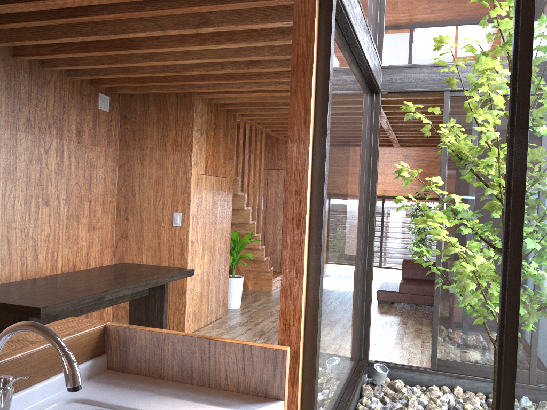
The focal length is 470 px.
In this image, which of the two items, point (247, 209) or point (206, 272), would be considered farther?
point (247, 209)

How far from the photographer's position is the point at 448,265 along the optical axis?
3827 millimetres

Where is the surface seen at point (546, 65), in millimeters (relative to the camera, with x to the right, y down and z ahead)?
(988, -531, 1766)

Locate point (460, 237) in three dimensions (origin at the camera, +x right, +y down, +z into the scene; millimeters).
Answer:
(1436, 242, 3801)

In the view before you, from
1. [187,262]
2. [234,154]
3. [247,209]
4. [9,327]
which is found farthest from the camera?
[247,209]

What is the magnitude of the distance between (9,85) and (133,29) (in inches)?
50.5

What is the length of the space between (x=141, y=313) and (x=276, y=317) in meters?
1.82

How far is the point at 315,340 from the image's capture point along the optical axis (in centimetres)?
205

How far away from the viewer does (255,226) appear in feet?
20.2

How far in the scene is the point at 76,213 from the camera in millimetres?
4206

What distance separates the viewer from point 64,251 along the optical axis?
4.09 metres

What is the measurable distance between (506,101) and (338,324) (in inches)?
87.7

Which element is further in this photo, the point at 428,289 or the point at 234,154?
the point at 428,289

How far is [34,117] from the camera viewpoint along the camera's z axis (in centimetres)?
372

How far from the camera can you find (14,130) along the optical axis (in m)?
3.55

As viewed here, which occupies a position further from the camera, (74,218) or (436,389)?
(74,218)

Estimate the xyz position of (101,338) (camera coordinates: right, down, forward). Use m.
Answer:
(-0.52, 0.38, 1.38)

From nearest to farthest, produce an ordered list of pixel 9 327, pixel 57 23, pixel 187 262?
pixel 9 327 < pixel 57 23 < pixel 187 262

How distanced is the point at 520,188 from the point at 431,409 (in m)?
2.18

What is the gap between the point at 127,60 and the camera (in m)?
3.52

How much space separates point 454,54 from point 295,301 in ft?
9.11

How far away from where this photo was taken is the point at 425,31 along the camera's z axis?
153 inches

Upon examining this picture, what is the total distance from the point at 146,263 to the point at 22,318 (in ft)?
6.62
